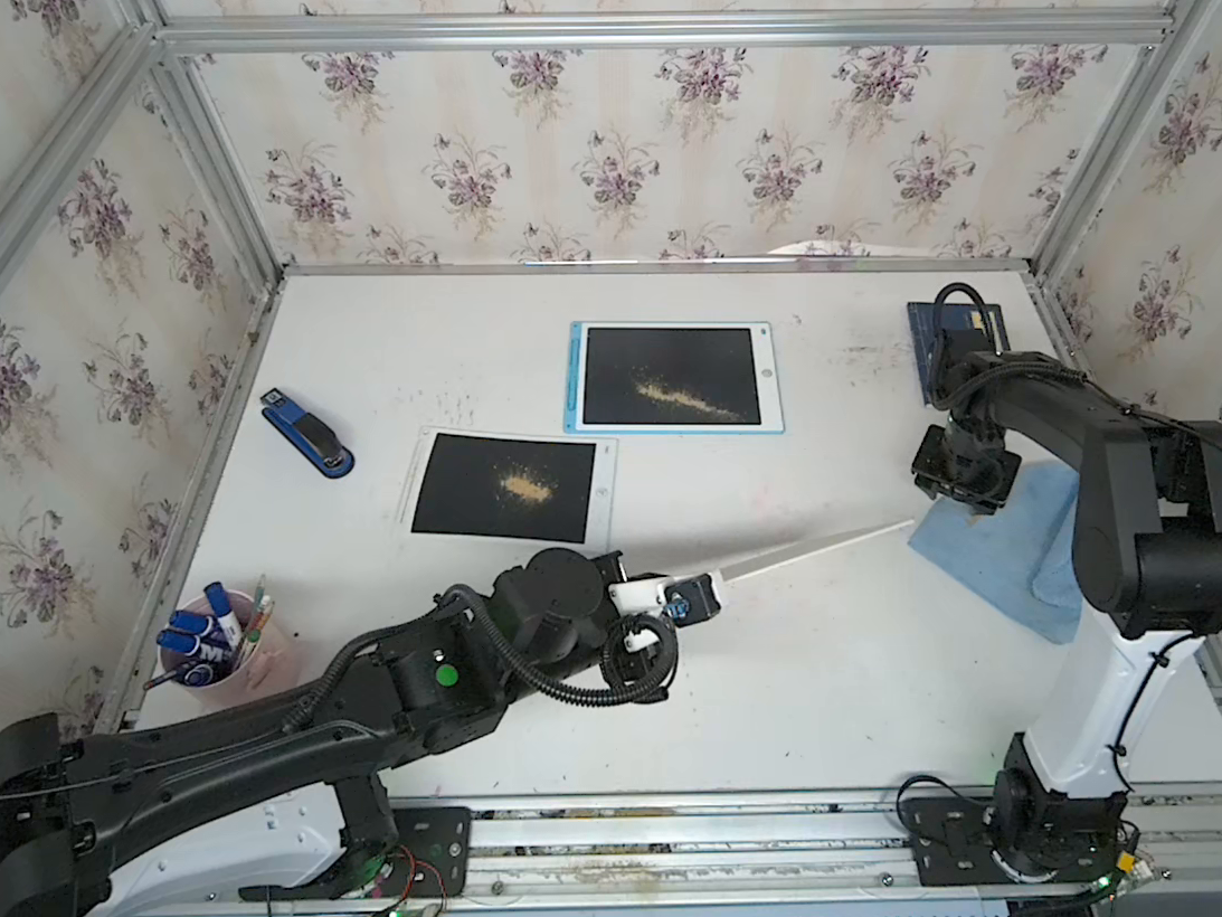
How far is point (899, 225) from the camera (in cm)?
124.7
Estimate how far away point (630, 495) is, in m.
0.98
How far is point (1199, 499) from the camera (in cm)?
55.9
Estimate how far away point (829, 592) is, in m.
0.92
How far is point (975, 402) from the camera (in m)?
0.75
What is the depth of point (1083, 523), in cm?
56.1
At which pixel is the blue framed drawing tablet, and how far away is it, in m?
(679, 377), 1.106 m
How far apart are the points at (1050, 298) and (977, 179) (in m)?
0.25
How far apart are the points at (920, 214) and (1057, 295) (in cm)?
25.9
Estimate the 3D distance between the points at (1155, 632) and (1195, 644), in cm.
4.2
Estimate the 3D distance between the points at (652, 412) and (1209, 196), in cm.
70.6
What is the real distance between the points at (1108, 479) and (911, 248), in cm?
78.9
